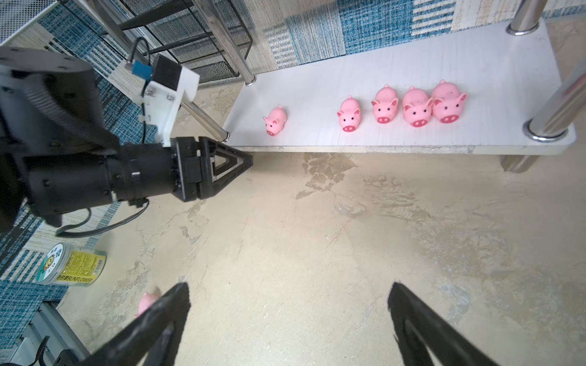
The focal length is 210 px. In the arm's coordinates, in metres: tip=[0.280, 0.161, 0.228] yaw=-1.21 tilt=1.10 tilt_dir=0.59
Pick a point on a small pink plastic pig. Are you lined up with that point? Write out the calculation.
Small pink plastic pig: pixel (448, 98)
Where the gripper would land if lowered straight down: (357, 315)
Gap right in the image ≈ 0.156 m
Gap up in the image ≈ 0.198 m
Image right, in the arm's axes = (cos(yaw), sin(yaw)) = (cos(-1.21), sin(-1.21)) = (0.353, -0.936)
Image up, in the arm's axes = (-sin(yaw), cos(yaw)) = (0.936, 0.353)
Move = gap right × image right + gap up × image up = 0.156 × (0.353, -0.936) + 0.198 × (0.936, 0.353) = (0.240, -0.076) m
New position = tip + move = (0.280, 0.161) + (0.240, -0.076) = (0.520, 0.085) m
Length of the move = √(0.240² + (-0.076)²) = 0.252 m
Lined up (within 0.02 m)? 0.252 ≥ 0.02, so no
